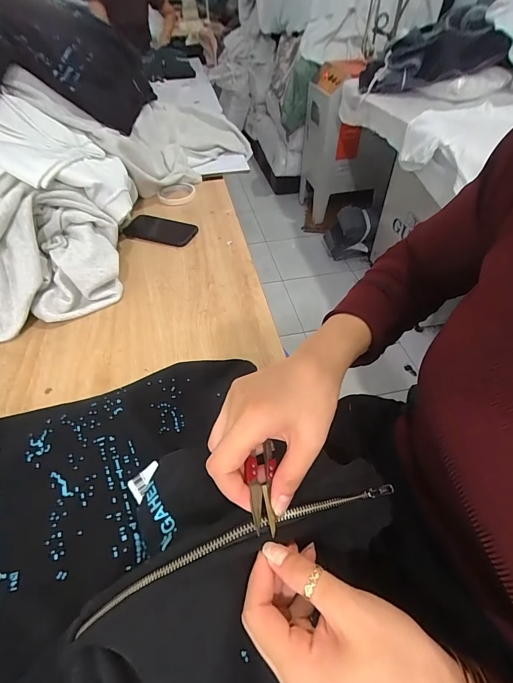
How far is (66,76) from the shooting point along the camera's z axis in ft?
2.34

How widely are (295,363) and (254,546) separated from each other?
0.416ft

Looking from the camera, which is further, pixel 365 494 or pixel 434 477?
pixel 434 477

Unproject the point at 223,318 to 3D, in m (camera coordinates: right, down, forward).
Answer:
(-0.054, -0.038, 0.573)

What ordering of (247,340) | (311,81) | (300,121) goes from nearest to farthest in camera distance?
1. (247,340)
2. (311,81)
3. (300,121)

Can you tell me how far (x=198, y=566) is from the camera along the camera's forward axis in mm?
231

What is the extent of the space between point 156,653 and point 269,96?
2.79 meters

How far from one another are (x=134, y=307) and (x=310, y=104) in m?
1.75

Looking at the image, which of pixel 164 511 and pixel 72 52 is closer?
pixel 164 511

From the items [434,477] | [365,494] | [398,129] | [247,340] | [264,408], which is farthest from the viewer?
[398,129]

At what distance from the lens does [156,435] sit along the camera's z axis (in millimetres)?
420

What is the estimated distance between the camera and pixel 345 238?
1831mm

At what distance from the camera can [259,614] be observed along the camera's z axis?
0.661 ft

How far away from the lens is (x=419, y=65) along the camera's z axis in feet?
4.23

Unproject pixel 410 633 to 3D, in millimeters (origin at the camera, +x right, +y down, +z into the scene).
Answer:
(85, 161, 193)

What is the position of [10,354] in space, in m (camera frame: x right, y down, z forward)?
(-0.377, 0.019, 0.536)

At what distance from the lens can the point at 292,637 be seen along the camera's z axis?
0.19 metres

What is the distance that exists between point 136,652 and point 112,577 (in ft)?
0.35

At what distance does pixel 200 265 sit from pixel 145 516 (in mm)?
463

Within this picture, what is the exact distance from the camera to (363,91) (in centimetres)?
137.9

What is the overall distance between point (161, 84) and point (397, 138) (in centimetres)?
105.3

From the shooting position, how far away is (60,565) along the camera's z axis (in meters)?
0.33

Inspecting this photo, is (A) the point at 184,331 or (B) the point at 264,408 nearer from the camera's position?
(B) the point at 264,408
